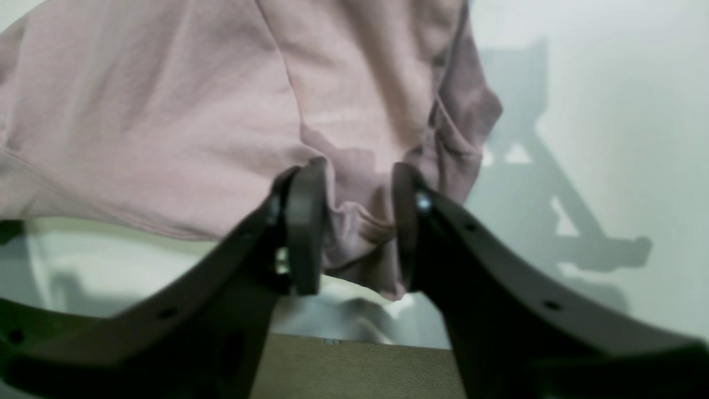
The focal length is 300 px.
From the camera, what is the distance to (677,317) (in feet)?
0.447

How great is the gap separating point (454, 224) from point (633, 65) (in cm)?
12.4

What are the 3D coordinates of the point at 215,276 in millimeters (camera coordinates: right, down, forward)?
(-30, 16, 65)

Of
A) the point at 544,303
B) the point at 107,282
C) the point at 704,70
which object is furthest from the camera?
the point at 107,282

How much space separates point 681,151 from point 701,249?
1.78 inches

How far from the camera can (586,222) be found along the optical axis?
139mm

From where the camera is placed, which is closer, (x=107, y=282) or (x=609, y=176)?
(x=609, y=176)

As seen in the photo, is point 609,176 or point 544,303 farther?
point 609,176

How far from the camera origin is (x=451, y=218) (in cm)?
8.1

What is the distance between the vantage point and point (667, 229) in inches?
5.24

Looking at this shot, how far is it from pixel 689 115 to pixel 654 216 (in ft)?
0.147

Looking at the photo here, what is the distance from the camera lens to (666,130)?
0.129 m

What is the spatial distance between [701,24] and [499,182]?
0.101 meters

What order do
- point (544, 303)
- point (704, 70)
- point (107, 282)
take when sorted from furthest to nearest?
point (107, 282), point (704, 70), point (544, 303)

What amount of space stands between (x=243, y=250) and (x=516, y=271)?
0.062 m

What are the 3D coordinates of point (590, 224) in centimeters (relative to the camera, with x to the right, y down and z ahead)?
(10.8, 1.1, 13.9)

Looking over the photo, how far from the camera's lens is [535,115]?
13.7 cm

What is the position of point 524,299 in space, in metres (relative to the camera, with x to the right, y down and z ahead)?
(0.031, 0.018, 0.055)

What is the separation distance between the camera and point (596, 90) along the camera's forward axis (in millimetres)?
132

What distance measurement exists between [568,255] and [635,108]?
0.229 ft

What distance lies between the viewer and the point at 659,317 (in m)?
0.137

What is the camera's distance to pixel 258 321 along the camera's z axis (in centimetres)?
8.0

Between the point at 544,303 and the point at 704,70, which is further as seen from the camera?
the point at 704,70
